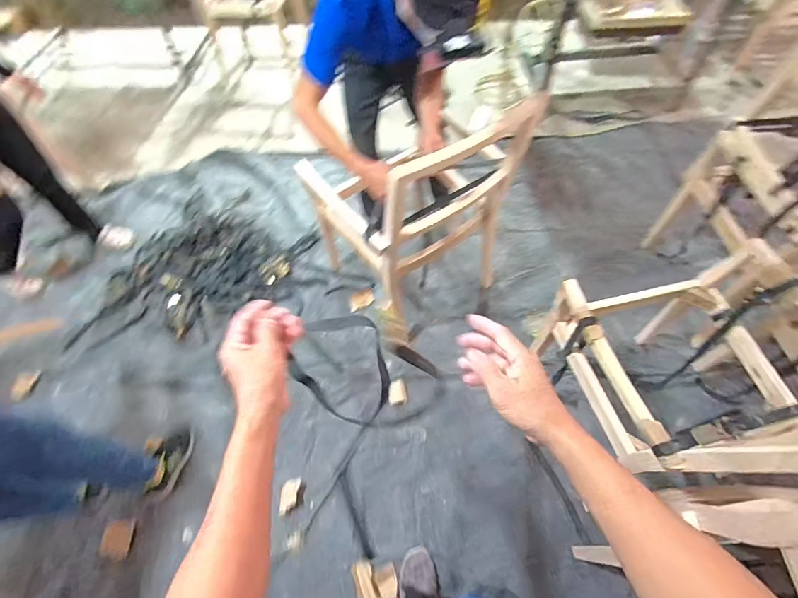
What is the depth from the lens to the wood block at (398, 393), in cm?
155.3
